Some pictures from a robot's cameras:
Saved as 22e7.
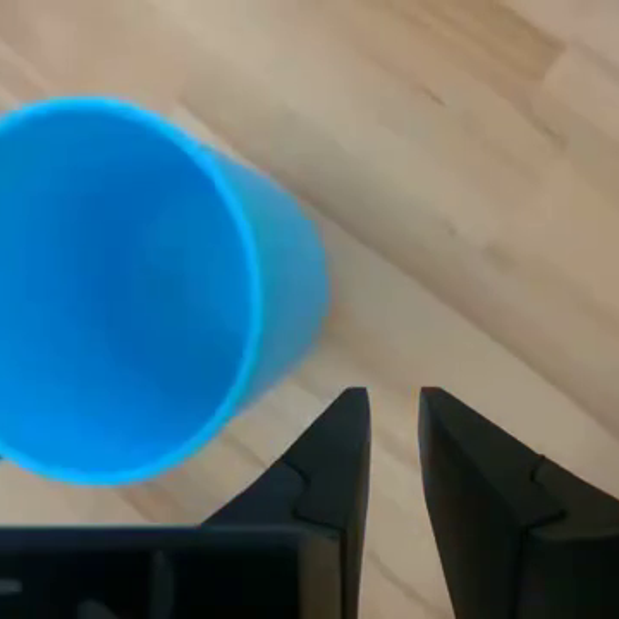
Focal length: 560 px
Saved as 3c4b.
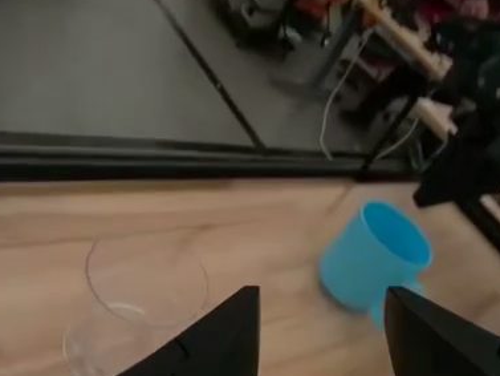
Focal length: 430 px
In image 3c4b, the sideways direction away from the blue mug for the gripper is left.
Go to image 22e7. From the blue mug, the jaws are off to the right as seen in the photo.
